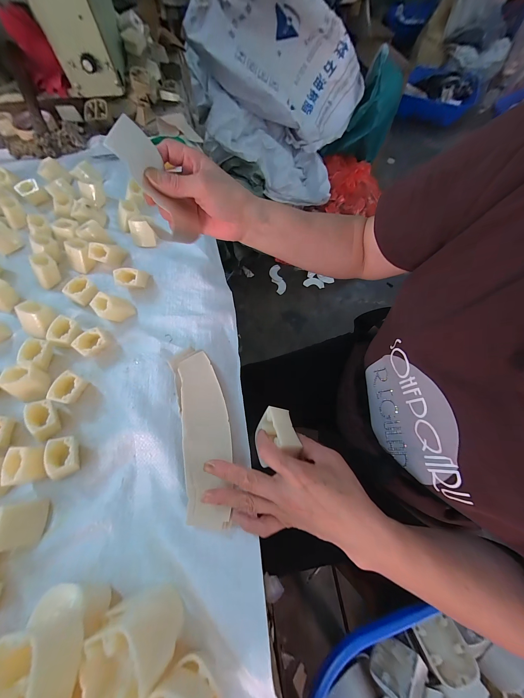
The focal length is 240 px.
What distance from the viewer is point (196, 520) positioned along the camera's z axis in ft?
0.799

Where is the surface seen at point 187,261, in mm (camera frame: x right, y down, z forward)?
(-121, -142, 394)

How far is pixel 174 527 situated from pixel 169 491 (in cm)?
3.5

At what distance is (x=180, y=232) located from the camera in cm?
27.8

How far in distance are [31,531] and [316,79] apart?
5.285 feet

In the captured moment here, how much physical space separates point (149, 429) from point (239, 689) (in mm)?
241

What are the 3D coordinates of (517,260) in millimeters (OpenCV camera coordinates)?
(181, -62, 171)

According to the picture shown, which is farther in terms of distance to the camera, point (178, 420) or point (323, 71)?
point (323, 71)

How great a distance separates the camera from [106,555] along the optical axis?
0.248 m

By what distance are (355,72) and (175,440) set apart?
5.283ft

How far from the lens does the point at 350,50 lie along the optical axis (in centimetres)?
100.8

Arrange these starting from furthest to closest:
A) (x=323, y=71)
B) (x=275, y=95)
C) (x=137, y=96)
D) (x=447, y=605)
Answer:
1. (x=323, y=71)
2. (x=275, y=95)
3. (x=137, y=96)
4. (x=447, y=605)

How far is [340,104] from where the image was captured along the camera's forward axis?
1074 mm

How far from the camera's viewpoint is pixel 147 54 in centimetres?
57.1

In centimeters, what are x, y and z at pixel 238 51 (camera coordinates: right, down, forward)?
(-8.0, -103.7, 84.4)

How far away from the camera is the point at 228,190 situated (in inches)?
9.74

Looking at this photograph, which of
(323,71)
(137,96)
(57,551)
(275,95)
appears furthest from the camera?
(323,71)

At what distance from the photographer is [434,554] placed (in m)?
0.210

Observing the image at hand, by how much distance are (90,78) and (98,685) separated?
0.902 m

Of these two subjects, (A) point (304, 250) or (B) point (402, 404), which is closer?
(B) point (402, 404)

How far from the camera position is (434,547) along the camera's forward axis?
21.4cm

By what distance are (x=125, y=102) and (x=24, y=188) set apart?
1.046 ft

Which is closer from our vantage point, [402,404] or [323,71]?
[402,404]
